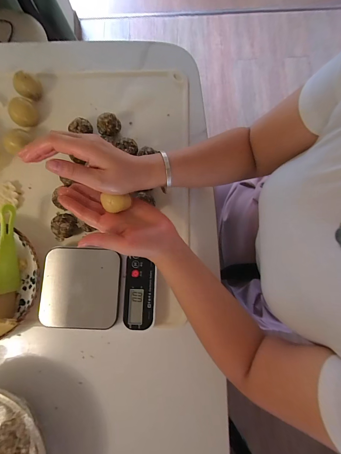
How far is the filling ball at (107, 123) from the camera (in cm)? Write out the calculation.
Opposite edges: (96, 124), (121, 124)
Physical size ≈ 4.6 cm
Apparent size = 121 - 96 = 25 px
Focal length ≈ 240 px
Distance from the camera = focal length * physical size / apparent size = 240 * 4.6 / 25 = 44.2 cm
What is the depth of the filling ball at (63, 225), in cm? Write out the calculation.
Opposite edges: (50, 227), (78, 228)
Physical size ≈ 4.9 cm
Apparent size = sqrt((78 - 50)^2 + (228 - 227)^2) = 28 px
Distance from the camera = focal length * physical size / apparent size = 240 * 4.9 / 28 = 42.0 cm
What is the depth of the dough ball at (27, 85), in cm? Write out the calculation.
Opposite edges: (12, 78), (42, 93)
Physical size ≈ 6.5 cm
Apparent size = sqrt((42 - 12)^2 + (93 - 78)^2) = 34 px
Distance from the camera = focal length * physical size / apparent size = 240 * 6.5 / 34 = 45.9 cm
